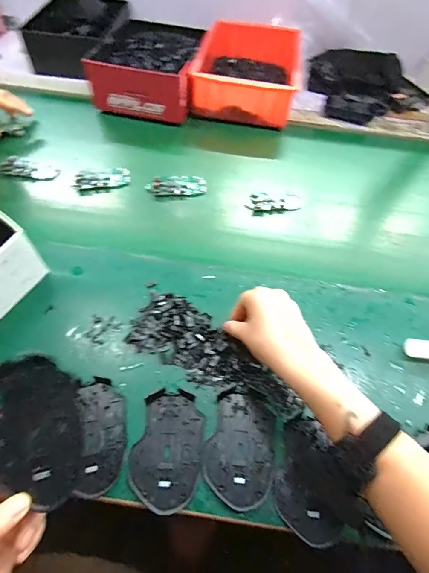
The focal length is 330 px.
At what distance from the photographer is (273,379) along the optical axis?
39.5cm

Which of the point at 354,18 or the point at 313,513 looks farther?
the point at 354,18

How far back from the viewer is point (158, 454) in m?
0.354

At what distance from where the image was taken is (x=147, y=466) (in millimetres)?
347

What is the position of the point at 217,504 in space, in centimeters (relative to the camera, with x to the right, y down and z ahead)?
(0.3, 22.0, 33.4)

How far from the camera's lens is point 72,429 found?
0.352 m

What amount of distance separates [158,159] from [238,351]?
42.1cm

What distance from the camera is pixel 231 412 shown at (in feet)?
1.238

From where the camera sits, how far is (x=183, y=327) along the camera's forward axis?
0.422m

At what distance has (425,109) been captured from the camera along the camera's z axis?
73.9cm

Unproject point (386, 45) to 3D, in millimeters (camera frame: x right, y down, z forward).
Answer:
(434, -606, 833)

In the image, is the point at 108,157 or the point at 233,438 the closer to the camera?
the point at 233,438

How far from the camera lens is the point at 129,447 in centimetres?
35.6

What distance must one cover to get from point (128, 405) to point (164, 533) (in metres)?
0.270

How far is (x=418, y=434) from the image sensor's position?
1.208ft

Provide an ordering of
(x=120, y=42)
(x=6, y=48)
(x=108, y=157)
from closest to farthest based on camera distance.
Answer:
(x=108, y=157)
(x=120, y=42)
(x=6, y=48)

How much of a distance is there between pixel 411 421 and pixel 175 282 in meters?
0.336

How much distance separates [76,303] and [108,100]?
0.451 m

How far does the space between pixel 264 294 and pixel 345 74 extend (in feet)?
2.444

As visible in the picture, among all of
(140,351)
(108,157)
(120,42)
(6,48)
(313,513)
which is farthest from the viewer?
(6,48)

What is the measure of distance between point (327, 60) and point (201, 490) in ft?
3.174

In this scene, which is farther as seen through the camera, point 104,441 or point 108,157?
point 108,157

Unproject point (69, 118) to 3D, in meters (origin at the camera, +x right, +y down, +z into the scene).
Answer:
(-0.299, -0.347, 0.682)
